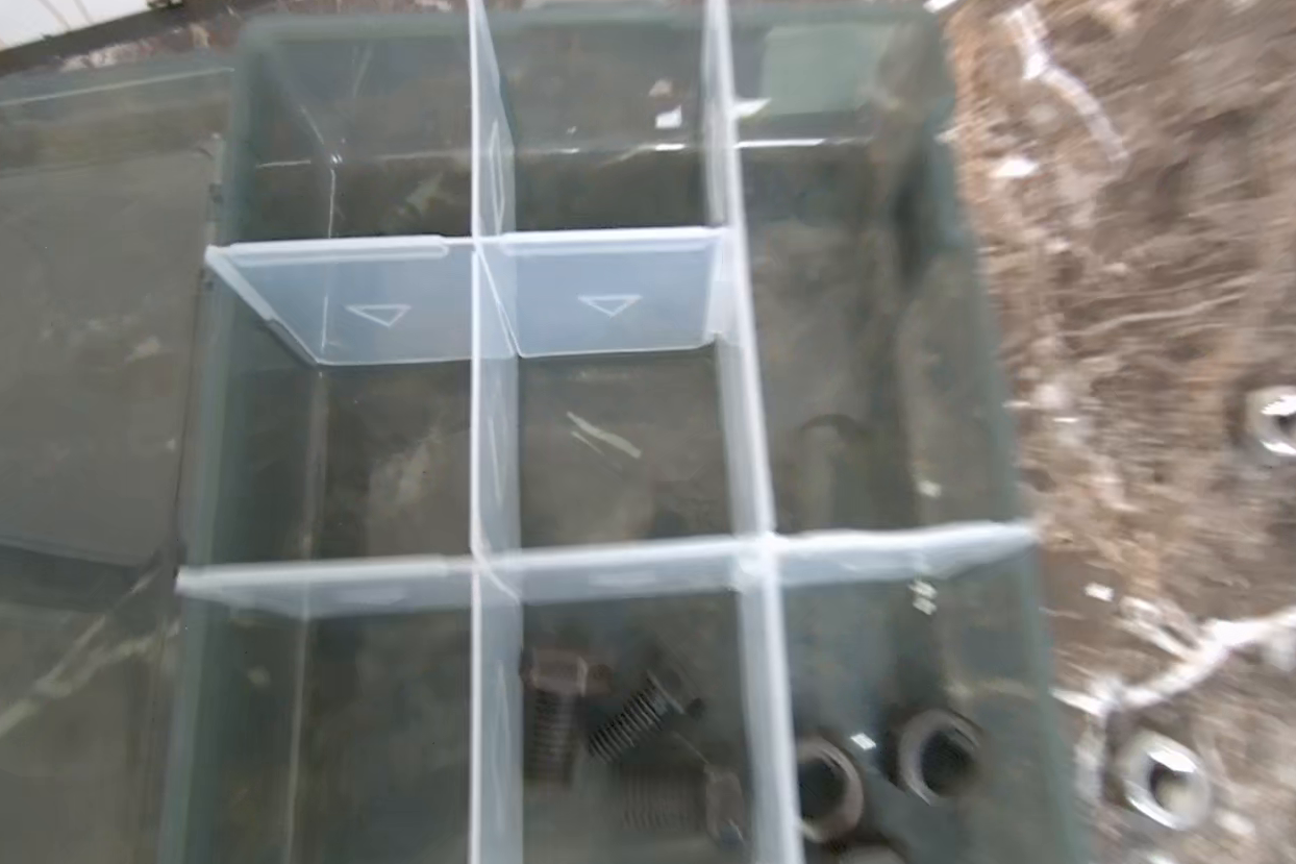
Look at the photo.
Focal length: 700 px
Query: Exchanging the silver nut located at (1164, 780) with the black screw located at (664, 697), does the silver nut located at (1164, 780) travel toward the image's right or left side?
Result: Left.
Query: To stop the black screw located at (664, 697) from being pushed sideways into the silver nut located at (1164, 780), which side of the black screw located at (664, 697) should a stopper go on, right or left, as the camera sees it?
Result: Right.
